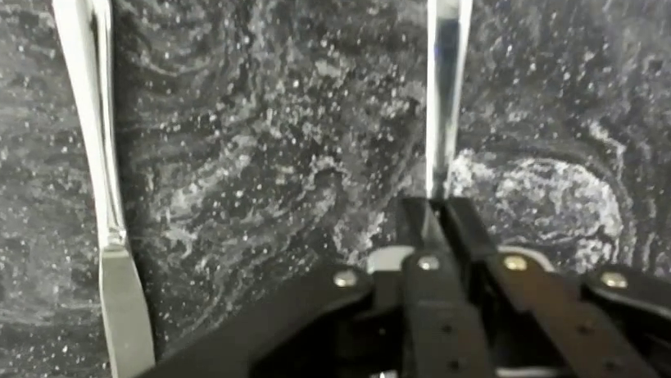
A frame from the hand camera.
- Tell which is farther away: the spot at pixel x=564, y=283 or the silver knife at x=91, y=80.
= silver knife at x=91, y=80
- What's the range from the camera to the spot at pixel x=494, y=100? (Unit: m) Number only.
= 0.257
- Any idea how far the spot at pixel x=636, y=252 is from the silver knife at x=91, y=80? (Unit: m) Number only.
= 0.250
- How much distance separates the camera from the spot at pixel x=636, y=252? (Unit: m) Number only.
= 0.277
- Estimate how far from the lens the spot at pixel x=220, y=204 is. (Unit: m) Number only.
= 0.263
- Estimate depth: the spot at pixel x=623, y=15. (Unit: m) Number only.
= 0.251
